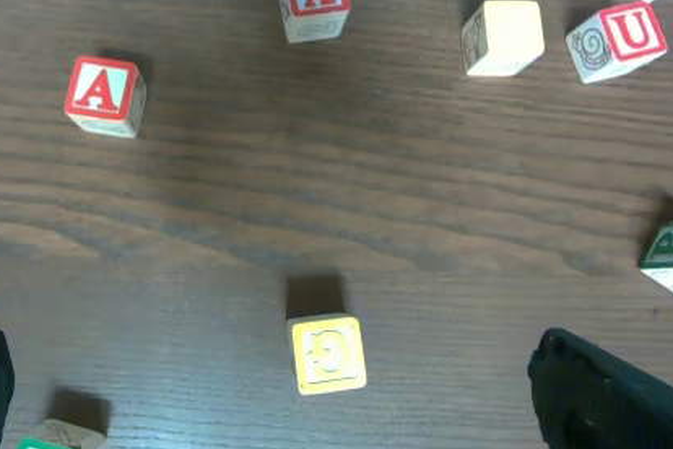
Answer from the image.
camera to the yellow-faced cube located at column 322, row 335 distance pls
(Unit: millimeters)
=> Roughly 233 millimeters
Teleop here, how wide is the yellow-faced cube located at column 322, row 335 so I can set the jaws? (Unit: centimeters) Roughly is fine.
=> Roughly 3 centimeters
